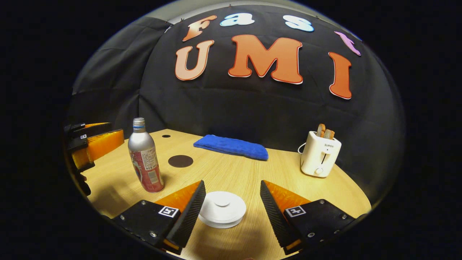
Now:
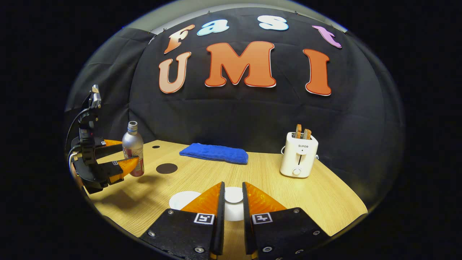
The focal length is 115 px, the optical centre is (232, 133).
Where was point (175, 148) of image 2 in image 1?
[188, 138]
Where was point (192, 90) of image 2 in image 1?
[212, 78]
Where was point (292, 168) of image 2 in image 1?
[315, 167]
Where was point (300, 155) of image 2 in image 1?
[325, 154]
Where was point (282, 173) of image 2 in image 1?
[303, 171]
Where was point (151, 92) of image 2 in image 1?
[165, 79]
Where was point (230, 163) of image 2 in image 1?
[250, 158]
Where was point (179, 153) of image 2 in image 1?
[194, 144]
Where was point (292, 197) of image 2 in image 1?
[315, 195]
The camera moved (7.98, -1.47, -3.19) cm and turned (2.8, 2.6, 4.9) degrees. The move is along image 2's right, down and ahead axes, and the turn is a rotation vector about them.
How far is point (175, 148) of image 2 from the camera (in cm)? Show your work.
In image 1: (188, 138)
Lens distortion: too large to triangulate
Depth ≈ 70.9 cm
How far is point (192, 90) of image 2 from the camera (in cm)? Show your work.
In image 1: (212, 78)
Lens distortion: too large to triangulate
Depth ≈ 63.2 cm
